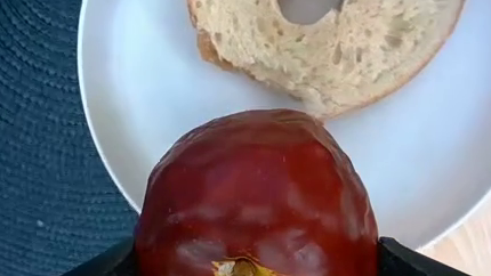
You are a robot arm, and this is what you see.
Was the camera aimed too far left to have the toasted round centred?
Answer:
yes
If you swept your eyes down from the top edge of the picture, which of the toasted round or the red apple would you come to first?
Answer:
the toasted round
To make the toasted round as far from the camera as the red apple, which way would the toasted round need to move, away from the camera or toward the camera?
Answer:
toward the camera
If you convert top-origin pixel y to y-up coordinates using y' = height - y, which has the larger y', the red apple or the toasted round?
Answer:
the toasted round
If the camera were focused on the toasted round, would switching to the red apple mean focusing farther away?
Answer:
no
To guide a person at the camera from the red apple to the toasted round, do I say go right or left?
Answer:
right
